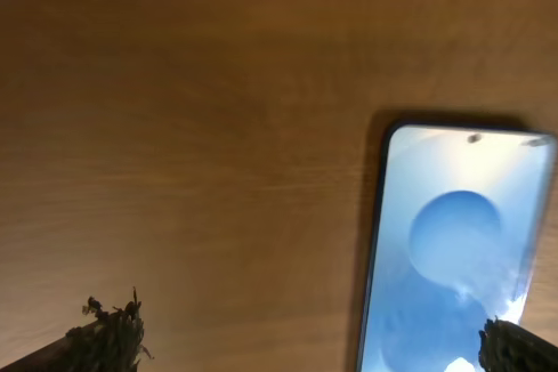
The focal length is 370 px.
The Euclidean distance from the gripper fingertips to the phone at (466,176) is 10.7 cm.
